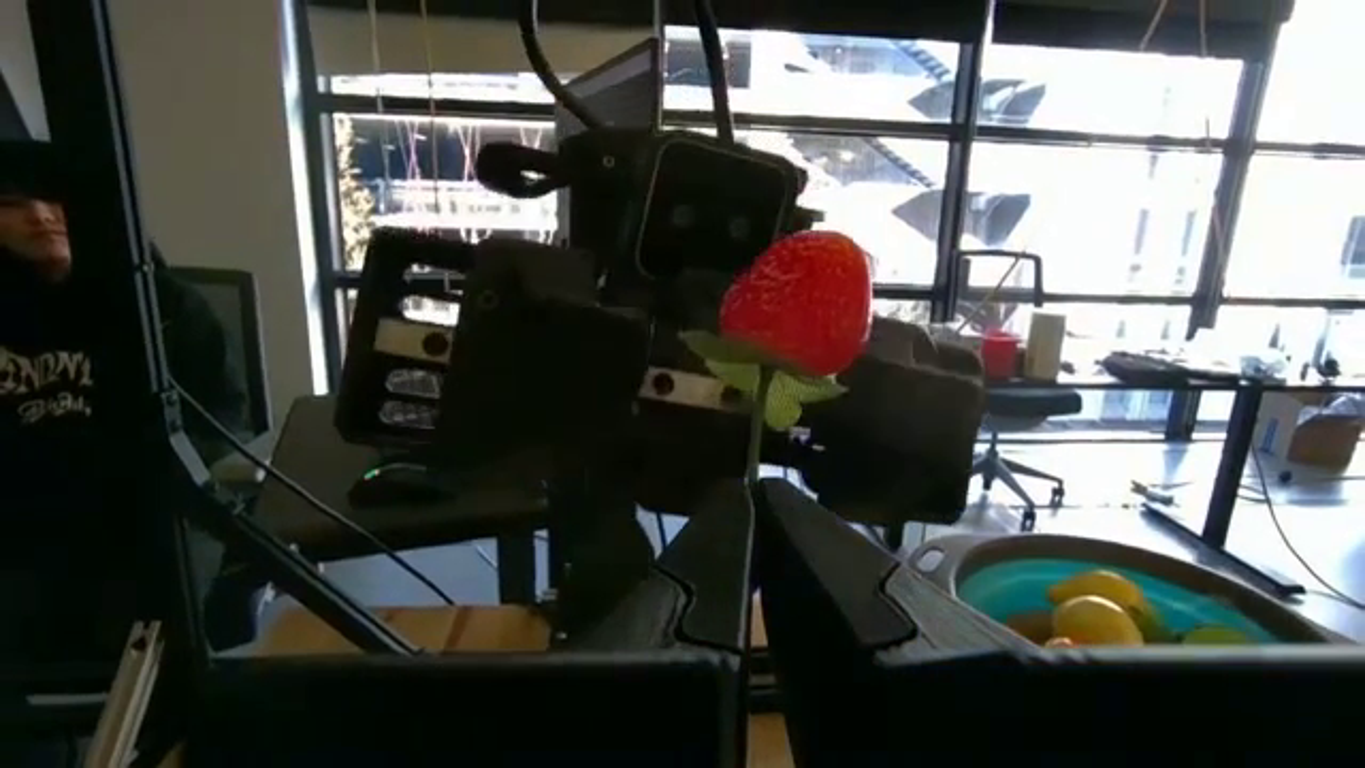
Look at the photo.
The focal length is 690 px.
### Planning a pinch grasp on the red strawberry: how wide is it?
0.020 metres

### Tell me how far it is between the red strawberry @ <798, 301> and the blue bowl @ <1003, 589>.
0.421 metres

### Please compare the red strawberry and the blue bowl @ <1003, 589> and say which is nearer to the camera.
the red strawberry

